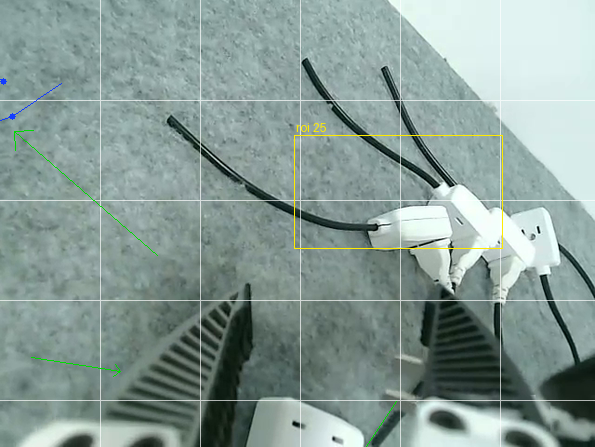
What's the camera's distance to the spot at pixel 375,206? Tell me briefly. Approximately 10.8 inches.
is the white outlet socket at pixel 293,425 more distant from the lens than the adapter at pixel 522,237 no
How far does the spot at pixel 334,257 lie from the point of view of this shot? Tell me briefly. 9.2 inches from the camera.
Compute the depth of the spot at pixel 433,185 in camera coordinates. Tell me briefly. Roughly 11.9 inches from the viewpoint.
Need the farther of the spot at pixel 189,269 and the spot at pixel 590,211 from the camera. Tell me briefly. I think the spot at pixel 590,211.
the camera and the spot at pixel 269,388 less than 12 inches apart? yes
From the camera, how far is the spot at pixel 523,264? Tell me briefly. 12.3 inches from the camera.
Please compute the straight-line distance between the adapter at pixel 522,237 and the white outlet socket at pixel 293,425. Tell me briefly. roughly 9.5 inches
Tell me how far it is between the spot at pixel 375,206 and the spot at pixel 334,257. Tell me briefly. It's about 2.3 inches.
